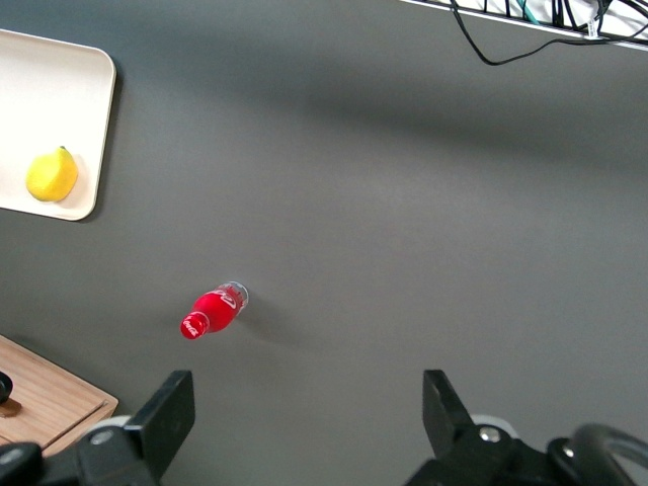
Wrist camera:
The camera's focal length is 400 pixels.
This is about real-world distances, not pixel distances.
pixel (183, 262) to pixel (351, 100) straight line ... 368mm
pixel (183, 262) z distance from camera ... 645mm
pixel (158, 45) distance to camera ... 613mm
